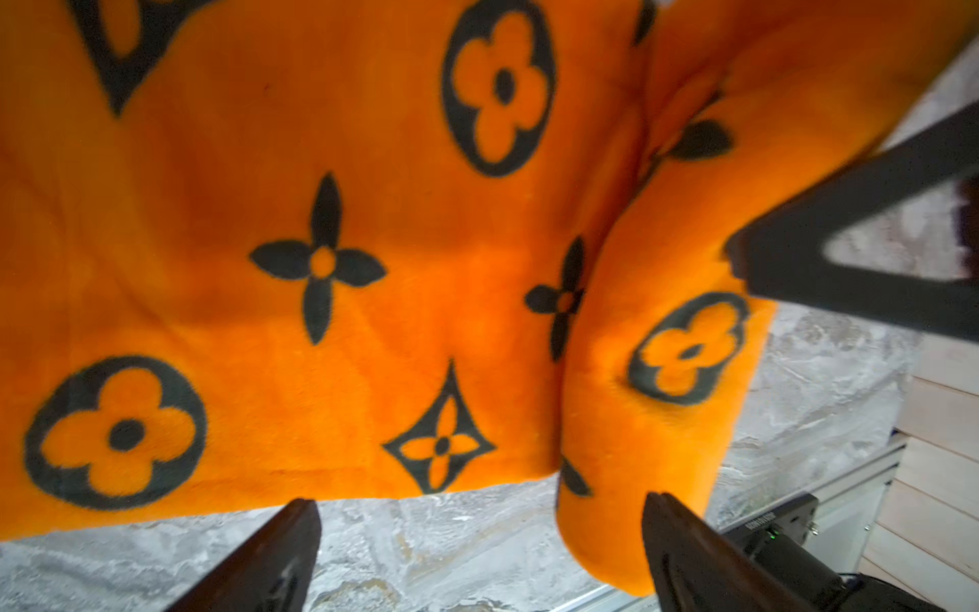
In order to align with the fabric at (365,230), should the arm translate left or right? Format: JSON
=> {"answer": "left"}
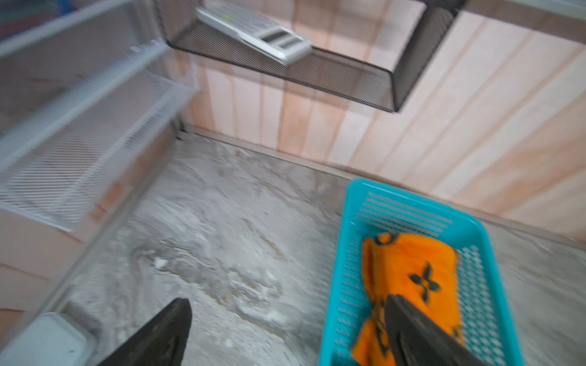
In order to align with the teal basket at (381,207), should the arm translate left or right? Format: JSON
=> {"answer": "right"}
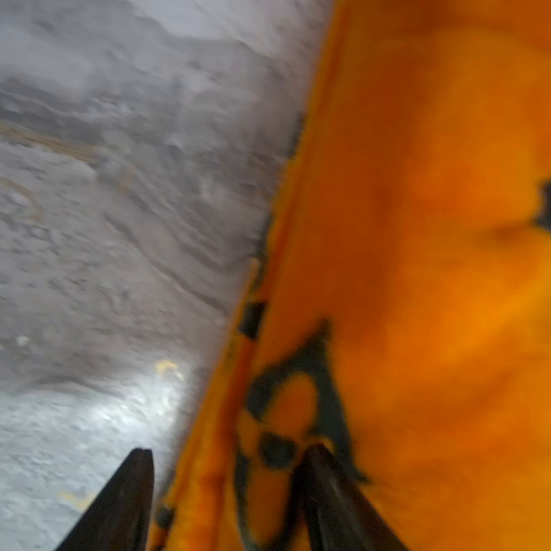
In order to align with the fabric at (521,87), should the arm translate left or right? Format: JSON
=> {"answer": "right"}
